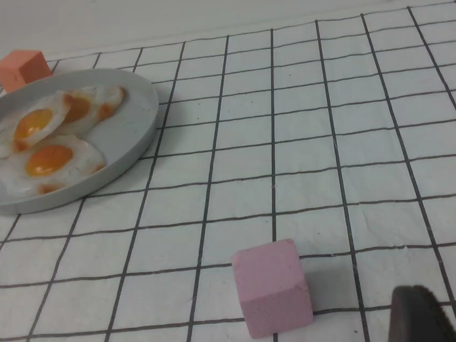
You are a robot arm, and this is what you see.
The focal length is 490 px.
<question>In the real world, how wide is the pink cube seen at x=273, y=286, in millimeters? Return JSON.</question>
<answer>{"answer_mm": 35}</answer>
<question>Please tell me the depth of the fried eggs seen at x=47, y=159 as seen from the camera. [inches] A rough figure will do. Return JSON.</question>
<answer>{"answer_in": 16}</answer>
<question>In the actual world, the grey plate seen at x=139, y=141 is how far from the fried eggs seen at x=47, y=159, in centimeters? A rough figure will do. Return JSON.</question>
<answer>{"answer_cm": 8}</answer>
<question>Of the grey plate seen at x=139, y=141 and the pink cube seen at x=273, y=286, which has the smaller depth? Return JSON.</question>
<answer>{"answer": "pink cube"}</answer>
